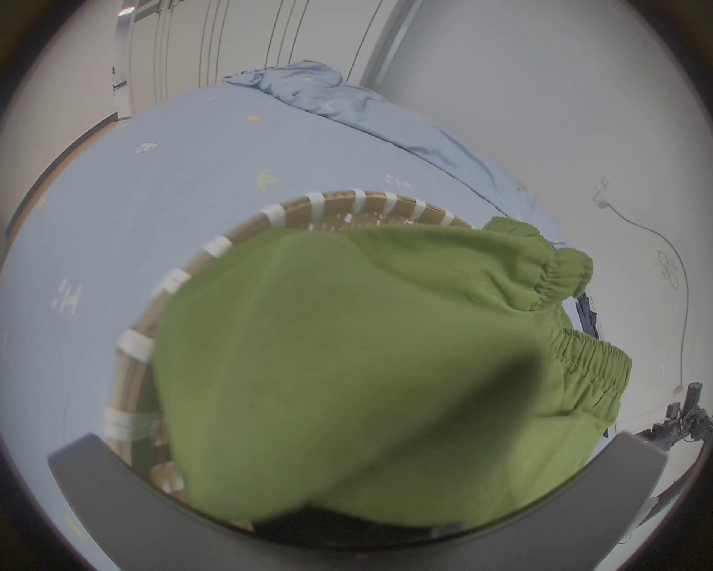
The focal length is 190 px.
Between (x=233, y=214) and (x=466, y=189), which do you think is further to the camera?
(x=466, y=189)

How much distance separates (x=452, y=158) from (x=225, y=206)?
0.533 meters

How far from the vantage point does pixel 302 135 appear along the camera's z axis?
0.267 m

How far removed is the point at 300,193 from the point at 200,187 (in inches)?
4.30

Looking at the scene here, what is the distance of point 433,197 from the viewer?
29.9cm

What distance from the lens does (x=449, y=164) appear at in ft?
1.367

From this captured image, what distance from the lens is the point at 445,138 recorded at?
43.1 cm

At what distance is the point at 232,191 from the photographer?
0.162 metres

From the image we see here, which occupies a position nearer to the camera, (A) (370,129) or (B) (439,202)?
(B) (439,202)

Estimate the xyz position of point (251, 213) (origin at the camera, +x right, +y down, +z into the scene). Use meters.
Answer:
(-0.097, -0.068, 0.159)

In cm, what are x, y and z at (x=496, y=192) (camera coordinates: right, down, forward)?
(41.6, -27.6, 45.6)

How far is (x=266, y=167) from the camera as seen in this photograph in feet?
0.647

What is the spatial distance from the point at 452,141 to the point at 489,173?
0.143 metres

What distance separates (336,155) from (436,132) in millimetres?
386

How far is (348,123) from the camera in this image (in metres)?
0.352

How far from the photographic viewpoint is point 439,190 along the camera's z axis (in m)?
0.327

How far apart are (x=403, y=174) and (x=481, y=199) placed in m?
0.274

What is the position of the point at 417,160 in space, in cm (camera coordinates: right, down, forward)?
(13.9, -28.2, 37.4)

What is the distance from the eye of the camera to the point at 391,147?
1.200 ft

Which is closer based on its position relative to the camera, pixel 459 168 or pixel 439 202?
pixel 439 202

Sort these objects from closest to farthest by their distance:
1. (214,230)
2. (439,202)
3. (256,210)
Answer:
(214,230), (256,210), (439,202)

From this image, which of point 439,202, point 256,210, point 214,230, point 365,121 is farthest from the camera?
point 365,121

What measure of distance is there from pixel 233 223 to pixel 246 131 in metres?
0.222
